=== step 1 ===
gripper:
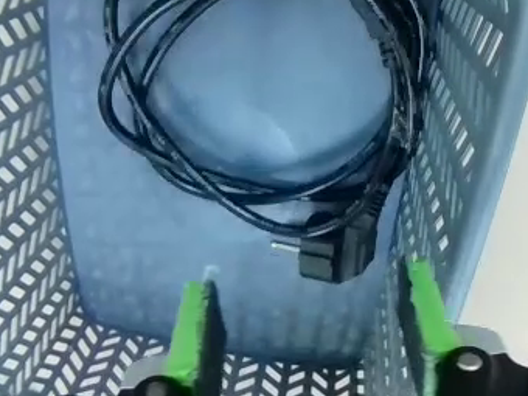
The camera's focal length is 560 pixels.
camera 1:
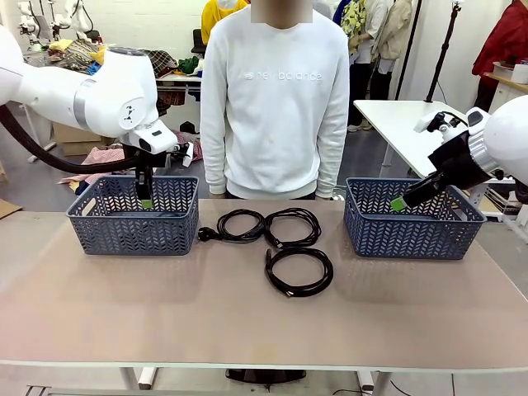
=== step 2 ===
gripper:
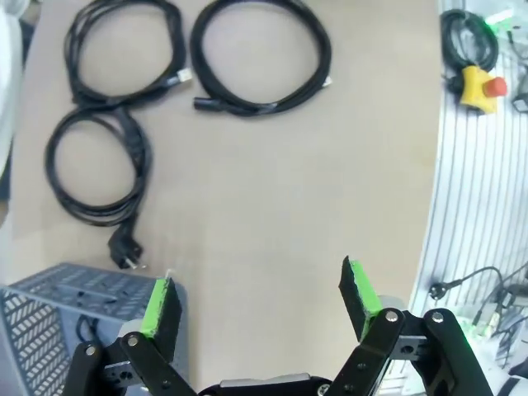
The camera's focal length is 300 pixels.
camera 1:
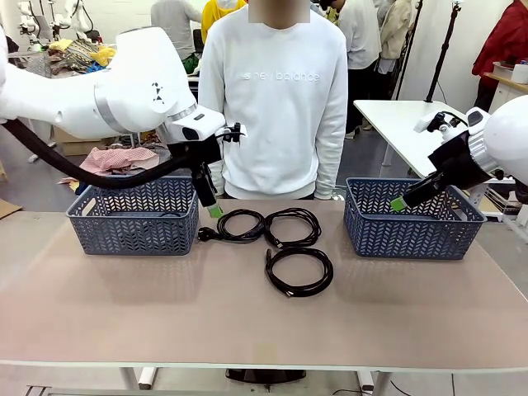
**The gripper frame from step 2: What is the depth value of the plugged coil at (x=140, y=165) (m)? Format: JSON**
{"estimate_m": 0.319}

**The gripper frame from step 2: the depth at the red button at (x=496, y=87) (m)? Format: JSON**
{"estimate_m": 0.385}

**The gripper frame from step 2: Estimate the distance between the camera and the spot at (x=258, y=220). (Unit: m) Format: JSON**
{"estimate_m": 0.349}

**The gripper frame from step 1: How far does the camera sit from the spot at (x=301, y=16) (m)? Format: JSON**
{"estimate_m": 0.258}

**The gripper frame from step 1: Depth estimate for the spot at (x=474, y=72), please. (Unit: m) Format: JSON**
{"estimate_m": 0.167}

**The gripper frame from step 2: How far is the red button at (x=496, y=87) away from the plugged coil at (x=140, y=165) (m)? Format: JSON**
{"estimate_m": 0.576}

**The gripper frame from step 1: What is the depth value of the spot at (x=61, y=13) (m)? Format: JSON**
{"estimate_m": 0.278}

